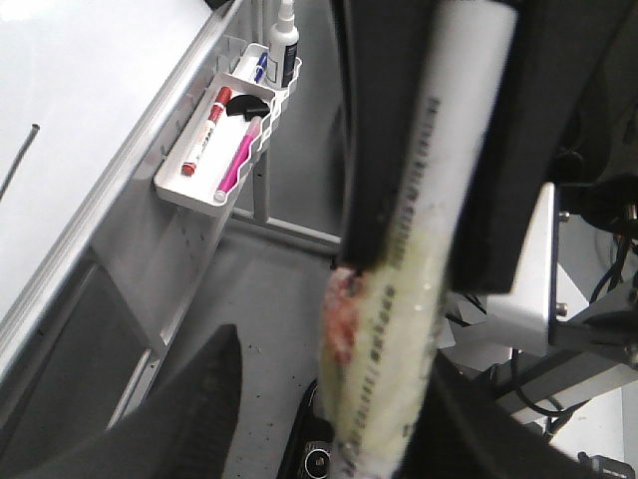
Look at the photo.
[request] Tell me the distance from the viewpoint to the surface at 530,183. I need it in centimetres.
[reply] 8.3
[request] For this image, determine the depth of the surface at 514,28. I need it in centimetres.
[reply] 8.1
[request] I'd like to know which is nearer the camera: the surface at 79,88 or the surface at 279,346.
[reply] surface at 79,88
